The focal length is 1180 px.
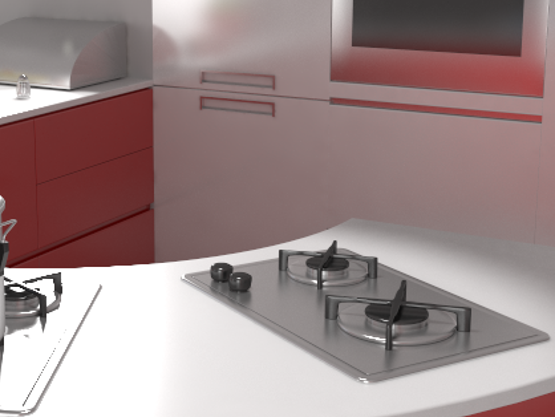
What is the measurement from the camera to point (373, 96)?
3.33 meters

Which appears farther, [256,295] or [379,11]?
[379,11]

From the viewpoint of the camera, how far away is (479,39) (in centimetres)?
316

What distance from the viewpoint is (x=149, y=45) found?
363 cm

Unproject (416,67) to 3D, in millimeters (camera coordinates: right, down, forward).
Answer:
(377, -388, 3261)

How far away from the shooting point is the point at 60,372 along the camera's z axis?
1.40m

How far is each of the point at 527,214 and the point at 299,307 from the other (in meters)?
1.71

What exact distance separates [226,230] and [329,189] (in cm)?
38

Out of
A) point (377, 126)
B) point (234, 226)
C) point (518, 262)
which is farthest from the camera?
point (234, 226)

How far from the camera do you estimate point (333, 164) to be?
3.44m

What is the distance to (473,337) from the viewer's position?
1534 mm

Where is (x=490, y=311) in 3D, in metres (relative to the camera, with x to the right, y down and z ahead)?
(0.28, 0.14, 1.63)

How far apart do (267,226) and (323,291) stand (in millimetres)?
1891

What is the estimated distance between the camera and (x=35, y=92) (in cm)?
340

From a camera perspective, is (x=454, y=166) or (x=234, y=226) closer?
(x=454, y=166)

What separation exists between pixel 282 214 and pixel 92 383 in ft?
7.21

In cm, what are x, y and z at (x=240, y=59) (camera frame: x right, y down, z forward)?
(-11, -44, 350)

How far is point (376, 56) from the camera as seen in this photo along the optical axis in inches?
130

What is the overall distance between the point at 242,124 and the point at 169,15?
1.33ft

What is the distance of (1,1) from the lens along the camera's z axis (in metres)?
3.85

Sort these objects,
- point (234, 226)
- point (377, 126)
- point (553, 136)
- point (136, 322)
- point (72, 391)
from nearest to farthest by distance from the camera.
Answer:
point (72, 391)
point (136, 322)
point (553, 136)
point (377, 126)
point (234, 226)

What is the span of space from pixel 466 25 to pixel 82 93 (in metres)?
1.09

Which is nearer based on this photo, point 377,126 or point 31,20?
point 377,126
